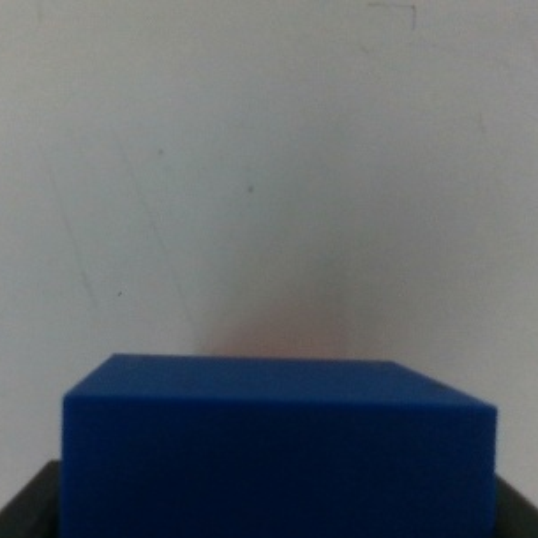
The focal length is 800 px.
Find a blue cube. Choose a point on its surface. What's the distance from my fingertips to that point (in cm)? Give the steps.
Where the fingertips would meet: pixel (258, 528), depth ≈ 11.9 cm
Blue cube: pixel (277, 482), depth ≈ 10.6 cm
Forward = object depth − fingertip depth = 10.6 − 11.9 = -1.3 cm
Right of the fingertips ≈ 0.2 cm
Down from the fingertips ≈ -0.9 cm
Distance = √(forward² + right² + down²) = √((-1.3)² + 0.2² + (-0.9)²) = 1.6 cm
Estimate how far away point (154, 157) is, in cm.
24.9
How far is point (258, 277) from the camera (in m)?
0.25
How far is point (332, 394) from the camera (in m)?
0.12
